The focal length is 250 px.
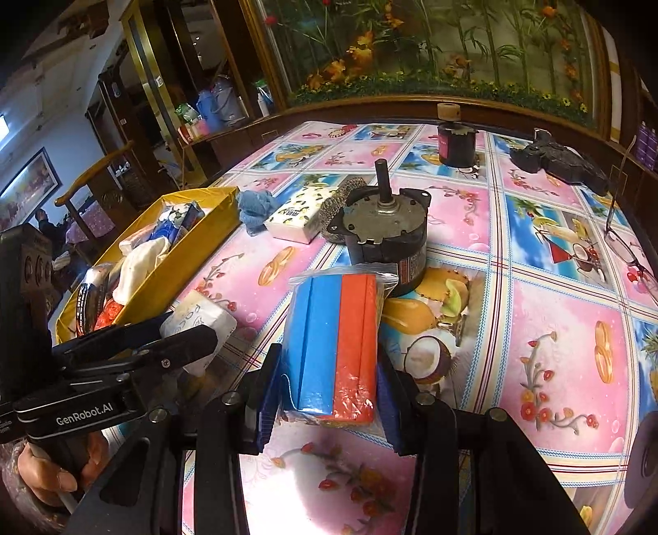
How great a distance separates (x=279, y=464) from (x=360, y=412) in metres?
0.076

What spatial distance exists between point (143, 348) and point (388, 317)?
15.7cm

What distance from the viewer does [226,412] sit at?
0.225ft

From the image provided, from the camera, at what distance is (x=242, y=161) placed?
507 millimetres

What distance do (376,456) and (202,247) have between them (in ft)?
0.887

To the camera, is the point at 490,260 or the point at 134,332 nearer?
the point at 134,332

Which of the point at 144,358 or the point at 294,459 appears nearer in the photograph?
the point at 144,358

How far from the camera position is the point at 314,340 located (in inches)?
4.53

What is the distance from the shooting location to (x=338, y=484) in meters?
0.106

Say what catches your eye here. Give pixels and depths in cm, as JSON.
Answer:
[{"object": "shaft", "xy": [383, 181], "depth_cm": 15.0}, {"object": "cork", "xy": [449, 112], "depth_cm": 25.3}]

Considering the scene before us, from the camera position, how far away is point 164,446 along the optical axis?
49 mm

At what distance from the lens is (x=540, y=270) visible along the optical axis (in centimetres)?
15.9

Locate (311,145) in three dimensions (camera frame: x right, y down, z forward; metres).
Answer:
(-0.030, -0.302, 0.490)

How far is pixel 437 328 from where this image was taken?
15.7cm

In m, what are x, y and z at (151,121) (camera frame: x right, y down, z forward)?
(-2.729, -2.578, 2.649)

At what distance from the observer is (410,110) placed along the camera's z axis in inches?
37.17

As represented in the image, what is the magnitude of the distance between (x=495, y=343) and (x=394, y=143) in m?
0.401

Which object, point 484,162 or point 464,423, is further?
point 484,162
